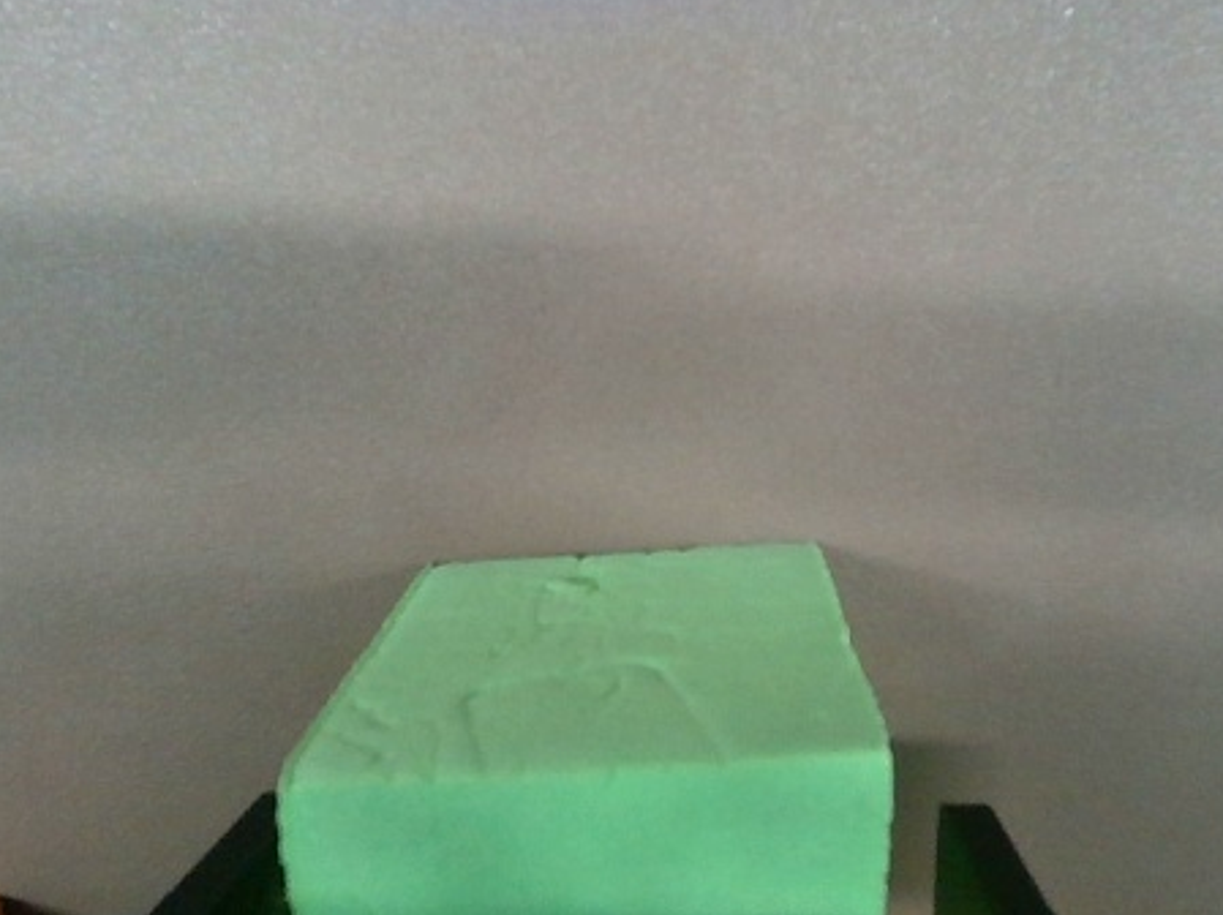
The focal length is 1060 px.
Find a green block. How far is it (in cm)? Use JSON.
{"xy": [586, 807], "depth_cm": 10.3}
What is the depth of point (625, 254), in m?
0.144
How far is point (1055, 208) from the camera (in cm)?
14.2
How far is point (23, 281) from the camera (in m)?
0.144
